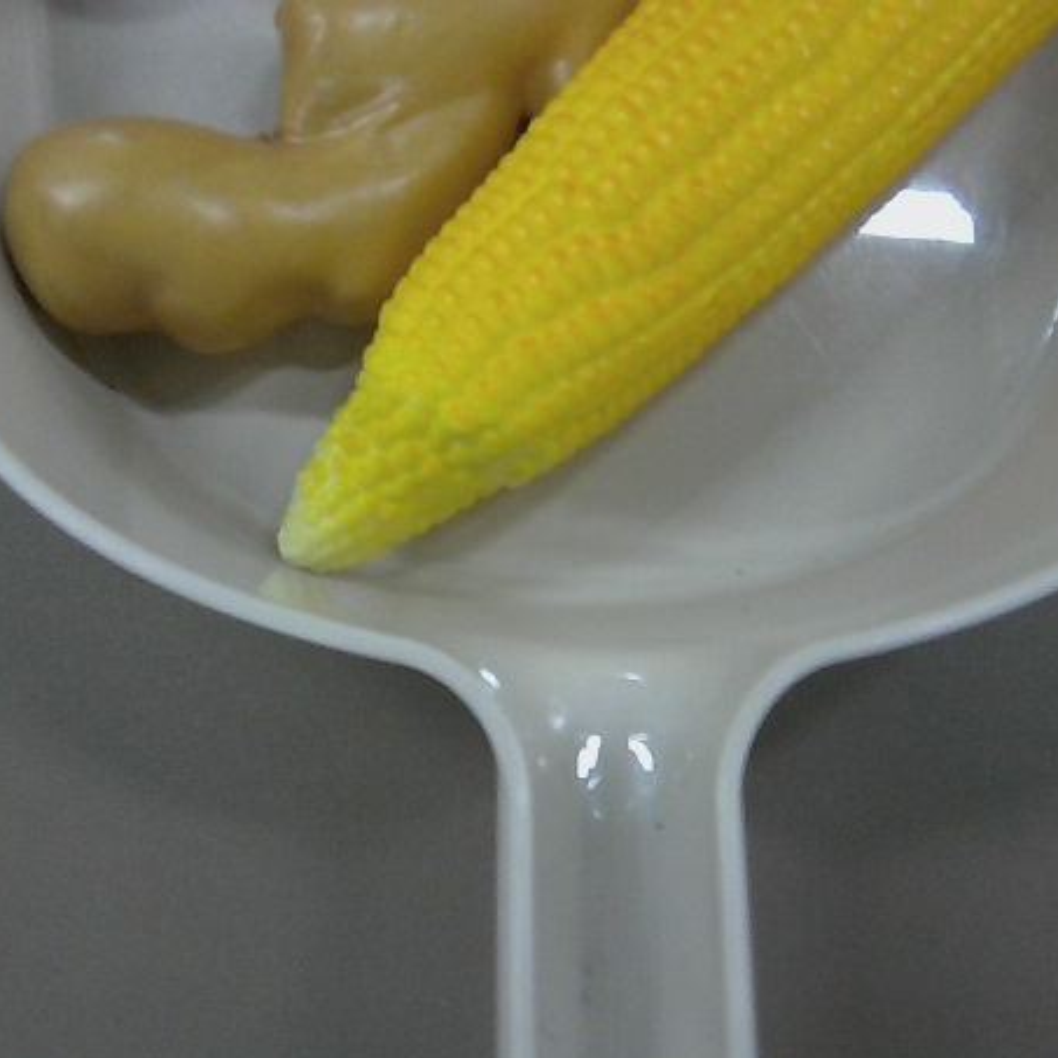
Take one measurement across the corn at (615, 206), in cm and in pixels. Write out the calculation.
Actual span ≈ 4.5 cm
Edges: (538, 121), (728, 331)
Apparent span = √((728 - 538)² + (331 - 121)²) = 283 px
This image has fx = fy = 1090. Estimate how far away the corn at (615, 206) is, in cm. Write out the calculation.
Depth = focal length · actual span / apparent span = 1090 · 4.5 / 283 = 17.3 cm
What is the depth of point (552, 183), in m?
0.167
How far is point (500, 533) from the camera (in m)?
0.196
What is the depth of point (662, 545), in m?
0.197
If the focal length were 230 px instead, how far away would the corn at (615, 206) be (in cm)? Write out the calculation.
Depth = focal length · actual span / apparent span = 230 · 4.5 / 283 = 3.7 cm
